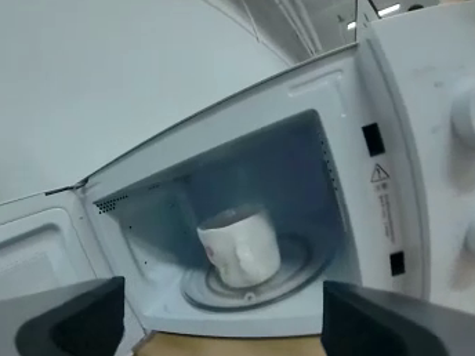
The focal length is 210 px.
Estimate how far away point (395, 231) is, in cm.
13.2
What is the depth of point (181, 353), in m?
0.225
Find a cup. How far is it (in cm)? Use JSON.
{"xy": [238, 242], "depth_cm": 22.7}
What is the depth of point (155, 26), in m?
0.771
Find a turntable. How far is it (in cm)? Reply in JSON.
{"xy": [250, 293], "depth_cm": 24.4}
